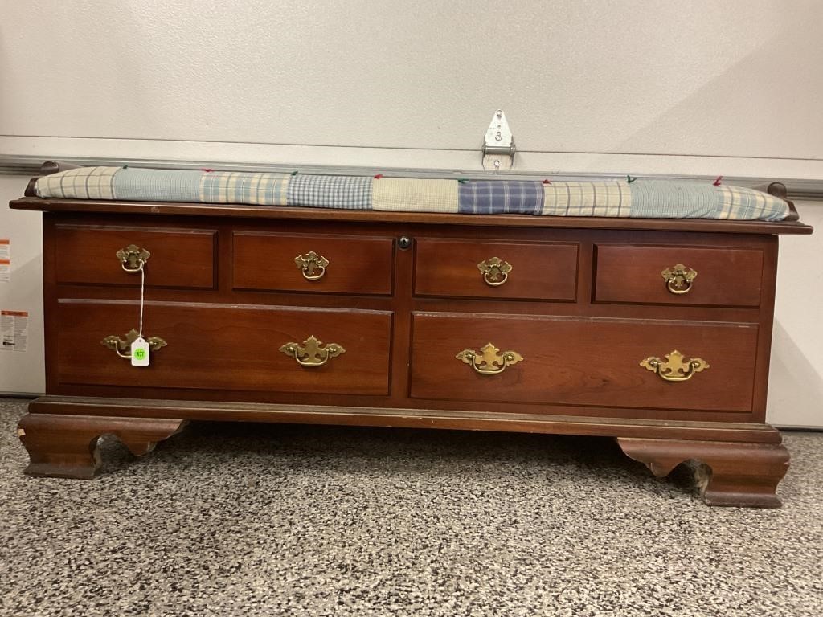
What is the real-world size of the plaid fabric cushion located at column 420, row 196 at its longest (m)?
1.107
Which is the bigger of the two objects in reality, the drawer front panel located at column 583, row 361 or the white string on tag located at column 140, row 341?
drawer front panel
